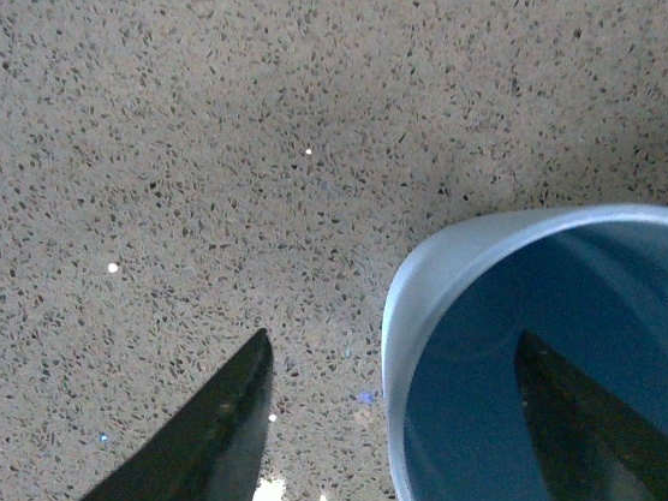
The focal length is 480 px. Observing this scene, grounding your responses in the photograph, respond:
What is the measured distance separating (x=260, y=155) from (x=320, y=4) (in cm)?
6.0

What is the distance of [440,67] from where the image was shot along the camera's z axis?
177mm

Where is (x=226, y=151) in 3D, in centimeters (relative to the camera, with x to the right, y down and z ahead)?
(-4.0, -3.7, 18.1)

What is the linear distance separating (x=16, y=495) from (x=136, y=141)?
0.489 feet

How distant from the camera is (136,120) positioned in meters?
0.180

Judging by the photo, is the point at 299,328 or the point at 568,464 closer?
the point at 568,464

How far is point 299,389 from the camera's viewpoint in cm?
18.9

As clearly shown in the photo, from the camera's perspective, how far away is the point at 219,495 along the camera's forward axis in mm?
71

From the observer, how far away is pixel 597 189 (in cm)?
18.0

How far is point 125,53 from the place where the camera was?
178 millimetres

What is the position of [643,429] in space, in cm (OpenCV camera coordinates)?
(4.6, 2.7, 7.0)

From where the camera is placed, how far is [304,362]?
0.618 ft

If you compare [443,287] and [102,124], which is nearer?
[443,287]

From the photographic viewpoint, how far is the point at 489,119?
0.178 metres

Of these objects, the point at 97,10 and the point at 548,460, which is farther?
the point at 97,10

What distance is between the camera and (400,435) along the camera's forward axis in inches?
3.24

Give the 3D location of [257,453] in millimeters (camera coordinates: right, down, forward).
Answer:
(-14, 39, 92)

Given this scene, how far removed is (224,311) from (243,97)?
3.21 inches

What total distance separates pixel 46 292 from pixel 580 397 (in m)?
0.187

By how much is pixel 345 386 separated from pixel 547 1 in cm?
16.5

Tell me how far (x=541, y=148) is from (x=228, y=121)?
11.8 centimetres
